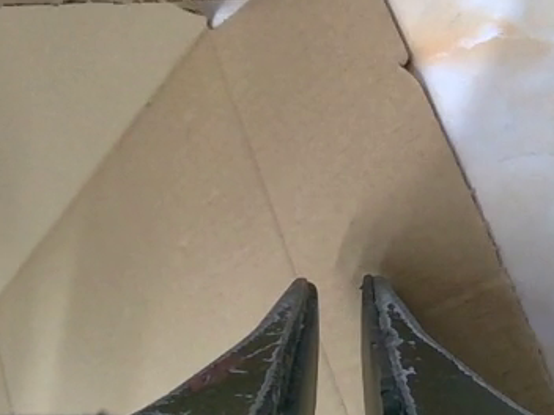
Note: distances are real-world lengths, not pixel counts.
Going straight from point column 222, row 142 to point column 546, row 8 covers 0.103 m.
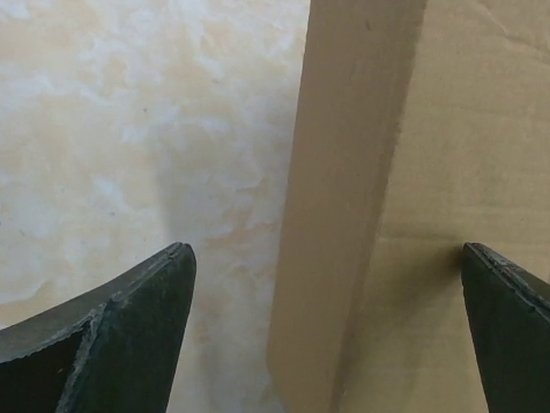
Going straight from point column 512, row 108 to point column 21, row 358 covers 0.126 m.
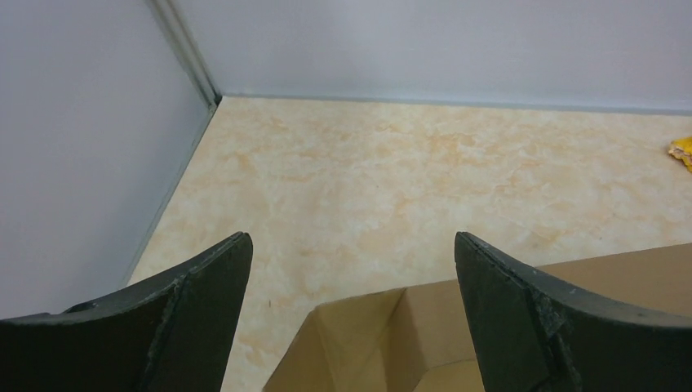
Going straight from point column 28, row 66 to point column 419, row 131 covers 0.521 m.
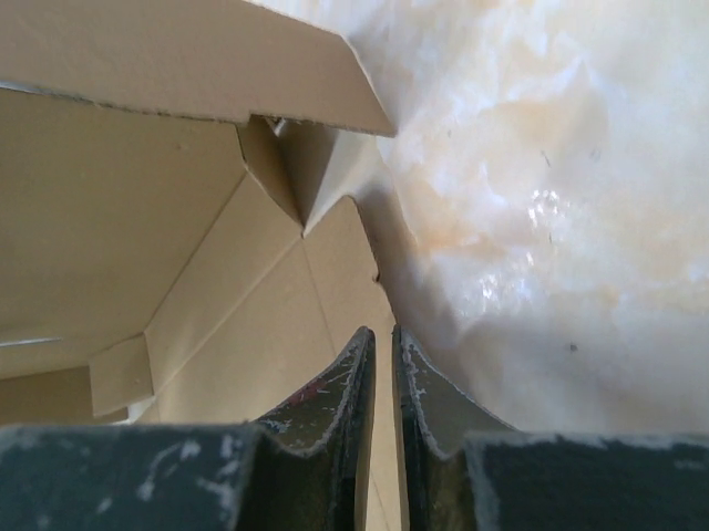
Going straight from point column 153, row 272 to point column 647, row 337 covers 0.295 m.
